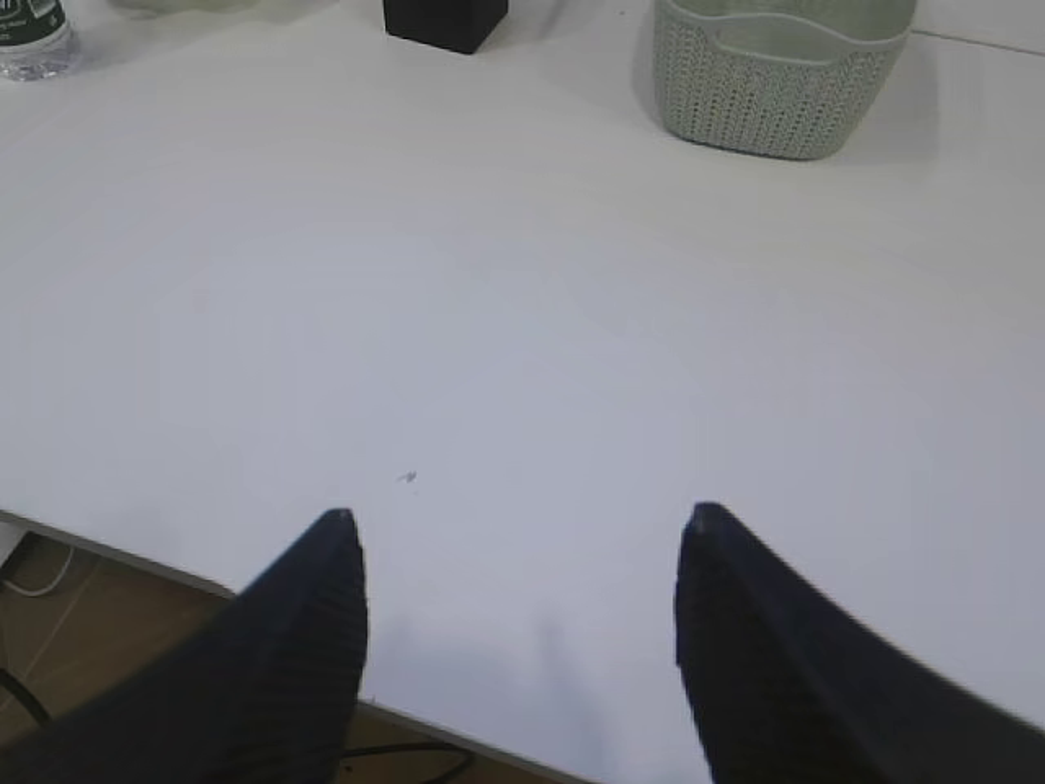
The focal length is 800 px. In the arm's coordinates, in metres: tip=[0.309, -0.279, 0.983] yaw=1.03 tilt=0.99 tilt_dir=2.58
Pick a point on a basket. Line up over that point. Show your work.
Basket: pixel (781, 74)
Where the gripper would land: (498, 734)
Gap right in the image ≈ 0.167 m
Gap up in the image ≈ 0.348 m
Image right, in the arm's axes = (cos(yaw), sin(yaw)) = (cos(1.03), sin(1.03)) = (0.515, 0.857)
Image up, in the arm's axes = (-sin(yaw), cos(yaw)) = (-0.857, 0.515)
Move = gap right × image right + gap up × image up = 0.167 × (0.515, 0.857) + 0.348 × (-0.857, 0.515) = (-0.212, 0.322) m
Goal = tip + move = (0.309, -0.279) + (-0.212, 0.322) = (0.097, 0.043) m
Length of the move = √((-0.212)² + 0.322²) = 0.386 m
Lined up already (within 0.02 m)? 0.386 ≥ 0.02, so no
